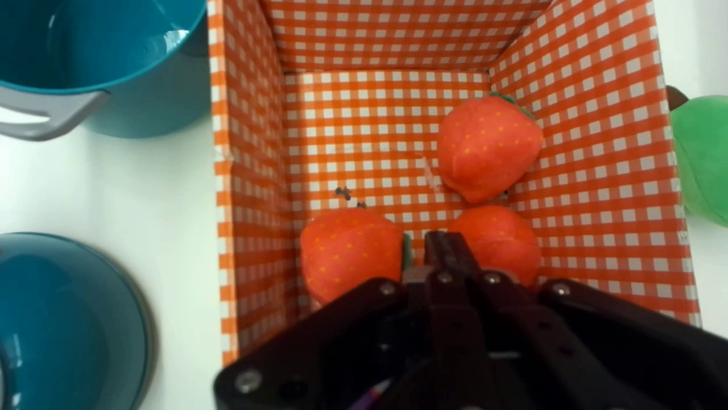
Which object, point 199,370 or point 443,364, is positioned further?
point 199,370

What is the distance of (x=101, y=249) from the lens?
0.225 meters

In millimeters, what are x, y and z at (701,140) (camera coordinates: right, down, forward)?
(196, -38, 243)

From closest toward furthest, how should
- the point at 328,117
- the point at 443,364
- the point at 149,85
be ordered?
1. the point at 443,364
2. the point at 149,85
3. the point at 328,117

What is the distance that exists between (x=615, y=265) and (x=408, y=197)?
0.107m

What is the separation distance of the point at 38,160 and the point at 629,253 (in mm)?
297

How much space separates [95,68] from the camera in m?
0.230

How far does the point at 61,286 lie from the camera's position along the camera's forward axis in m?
0.183

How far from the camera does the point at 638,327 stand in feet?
0.337

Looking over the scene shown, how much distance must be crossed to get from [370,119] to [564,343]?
0.578 ft

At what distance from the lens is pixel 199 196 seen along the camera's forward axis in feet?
0.769

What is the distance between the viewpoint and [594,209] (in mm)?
194

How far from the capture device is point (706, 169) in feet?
0.787

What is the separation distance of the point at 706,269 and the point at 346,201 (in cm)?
24.2

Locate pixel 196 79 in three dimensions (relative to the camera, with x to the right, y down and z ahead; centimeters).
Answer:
(-7.8, -5.8, 19.4)

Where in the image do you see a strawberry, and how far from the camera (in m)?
(350, 250), 0.189 m

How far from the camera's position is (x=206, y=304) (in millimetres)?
229

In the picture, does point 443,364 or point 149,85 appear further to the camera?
point 149,85
